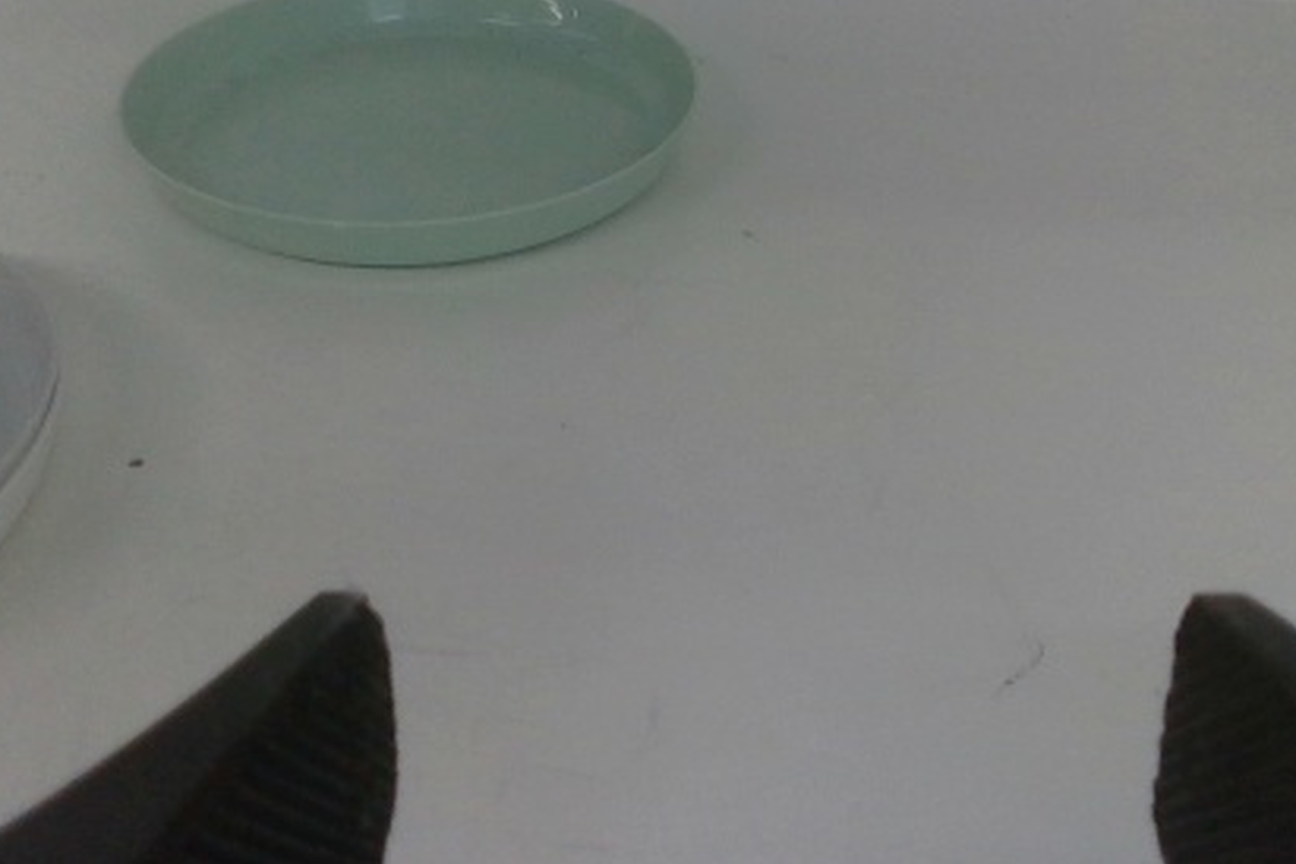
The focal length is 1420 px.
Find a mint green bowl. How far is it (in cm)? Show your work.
Pixel: (408, 118)
Edge pixels: (124, 119), (682, 119)
Size in pixels = 682 - 124 = 558 px
Real size ~ 17.6 cm
Depth = focal length * real size / size in pixels = 1420 * 17.6 / 558 = 44.8 cm
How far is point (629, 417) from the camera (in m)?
0.365
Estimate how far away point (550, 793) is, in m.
0.274
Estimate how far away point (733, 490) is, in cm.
34.4
